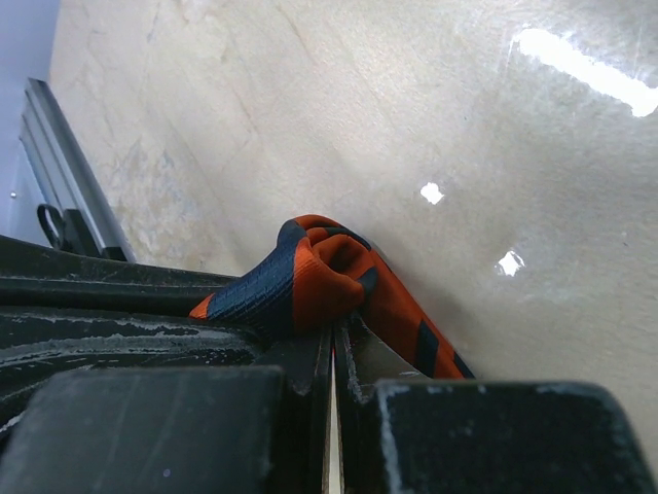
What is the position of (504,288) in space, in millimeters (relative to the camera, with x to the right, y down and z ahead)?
(48, 10, 117)

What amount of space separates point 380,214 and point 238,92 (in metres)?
0.104

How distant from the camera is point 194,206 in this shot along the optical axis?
0.748 ft

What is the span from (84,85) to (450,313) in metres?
0.360

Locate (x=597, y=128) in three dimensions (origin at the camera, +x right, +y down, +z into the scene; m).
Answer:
(0.065, -0.031, 0.100)

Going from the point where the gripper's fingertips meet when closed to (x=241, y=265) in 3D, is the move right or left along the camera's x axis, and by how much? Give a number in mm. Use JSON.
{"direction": "left", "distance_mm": 46}

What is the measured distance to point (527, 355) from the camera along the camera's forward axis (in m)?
0.113

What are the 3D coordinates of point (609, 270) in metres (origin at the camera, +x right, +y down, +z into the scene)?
(0.068, 0.004, 0.100)

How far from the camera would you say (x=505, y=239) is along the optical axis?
11.6 cm

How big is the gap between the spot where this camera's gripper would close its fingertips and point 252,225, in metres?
0.067

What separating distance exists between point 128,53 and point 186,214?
13.6cm

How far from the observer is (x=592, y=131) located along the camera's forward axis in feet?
0.329

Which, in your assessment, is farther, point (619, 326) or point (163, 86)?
point (163, 86)

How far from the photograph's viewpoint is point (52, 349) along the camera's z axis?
0.076 m

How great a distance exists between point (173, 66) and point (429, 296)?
20.5cm

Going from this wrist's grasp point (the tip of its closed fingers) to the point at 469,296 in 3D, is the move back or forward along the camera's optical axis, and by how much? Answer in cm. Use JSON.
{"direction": "back", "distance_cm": 2.5}

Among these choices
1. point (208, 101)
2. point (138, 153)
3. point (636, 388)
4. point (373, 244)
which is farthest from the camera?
point (138, 153)

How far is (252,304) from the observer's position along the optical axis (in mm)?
87

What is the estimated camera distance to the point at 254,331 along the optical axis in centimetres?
9.1

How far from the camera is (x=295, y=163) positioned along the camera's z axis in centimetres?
17.2

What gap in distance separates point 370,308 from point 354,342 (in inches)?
0.98

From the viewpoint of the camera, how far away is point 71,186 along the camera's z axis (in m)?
0.355

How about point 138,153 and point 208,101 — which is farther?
point 138,153

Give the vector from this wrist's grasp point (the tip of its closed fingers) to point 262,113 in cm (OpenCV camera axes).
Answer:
(-3.3, -8.2, 3.5)

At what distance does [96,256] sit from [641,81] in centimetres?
34.1

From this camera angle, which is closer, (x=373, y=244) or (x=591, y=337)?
(x=591, y=337)

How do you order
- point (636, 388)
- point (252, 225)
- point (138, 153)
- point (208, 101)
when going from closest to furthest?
point (636, 388) < point (252, 225) < point (208, 101) < point (138, 153)
